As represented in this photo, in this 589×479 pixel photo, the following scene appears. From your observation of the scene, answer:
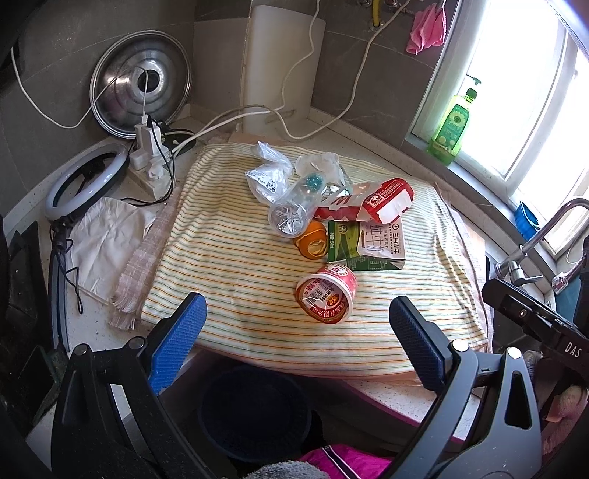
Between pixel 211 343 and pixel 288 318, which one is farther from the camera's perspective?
pixel 288 318

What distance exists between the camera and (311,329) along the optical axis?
0.869 feet

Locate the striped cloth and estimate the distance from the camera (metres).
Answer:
[228,265], 0.301 metres

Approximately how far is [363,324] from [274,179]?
0.267 metres

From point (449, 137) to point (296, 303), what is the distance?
0.584 meters

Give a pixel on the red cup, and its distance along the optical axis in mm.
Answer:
(326,293), 274 mm

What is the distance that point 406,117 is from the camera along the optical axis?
1.700 feet

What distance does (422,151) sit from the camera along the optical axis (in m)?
0.545

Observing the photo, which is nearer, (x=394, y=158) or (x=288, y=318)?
(x=288, y=318)

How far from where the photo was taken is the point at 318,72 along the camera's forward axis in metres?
0.576

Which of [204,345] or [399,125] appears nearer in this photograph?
[204,345]

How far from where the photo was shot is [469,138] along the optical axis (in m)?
0.503

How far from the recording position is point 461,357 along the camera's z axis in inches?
2.21

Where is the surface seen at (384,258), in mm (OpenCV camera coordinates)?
(120, 34, 283)

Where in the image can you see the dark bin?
(258, 409)

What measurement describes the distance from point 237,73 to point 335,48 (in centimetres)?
31.3

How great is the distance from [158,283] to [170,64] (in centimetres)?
55.3

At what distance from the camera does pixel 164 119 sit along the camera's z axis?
49.3cm

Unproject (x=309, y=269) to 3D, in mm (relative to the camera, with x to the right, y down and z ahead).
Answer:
(21, 52, 324)

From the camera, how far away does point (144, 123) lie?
34.2 centimetres
